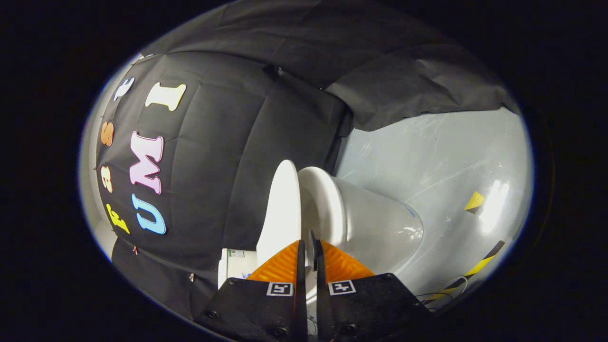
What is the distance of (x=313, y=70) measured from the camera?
2.296 ft

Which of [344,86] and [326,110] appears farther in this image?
[326,110]

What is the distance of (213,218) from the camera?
2.664ft

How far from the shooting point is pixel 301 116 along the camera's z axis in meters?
0.914

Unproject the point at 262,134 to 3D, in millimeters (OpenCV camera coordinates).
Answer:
(-265, -258, 830)

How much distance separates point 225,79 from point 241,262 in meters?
1.054

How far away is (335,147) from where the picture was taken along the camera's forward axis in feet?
3.860

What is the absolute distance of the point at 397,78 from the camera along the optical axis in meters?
0.495

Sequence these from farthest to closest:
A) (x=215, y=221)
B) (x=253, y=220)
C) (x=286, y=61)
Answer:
1. (x=253, y=220)
2. (x=215, y=221)
3. (x=286, y=61)

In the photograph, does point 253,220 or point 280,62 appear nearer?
point 280,62

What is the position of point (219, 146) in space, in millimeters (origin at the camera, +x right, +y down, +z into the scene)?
(-485, -170, 724)

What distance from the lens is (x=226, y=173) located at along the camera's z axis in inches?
31.05

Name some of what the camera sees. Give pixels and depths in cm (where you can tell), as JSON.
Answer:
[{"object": "white ceramic toilet bowl", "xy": [370, 223]}, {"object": "pale glossy floor", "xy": [451, 156]}, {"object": "small label", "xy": [236, 253], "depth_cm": 52.7}, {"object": "smooth white plastic toilet lid", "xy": [281, 209]}]

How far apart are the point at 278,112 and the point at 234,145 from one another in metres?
0.336

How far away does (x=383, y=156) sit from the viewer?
2.560 ft

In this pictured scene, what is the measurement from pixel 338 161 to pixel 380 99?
653 millimetres

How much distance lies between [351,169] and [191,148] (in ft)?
3.354

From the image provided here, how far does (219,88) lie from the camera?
604mm
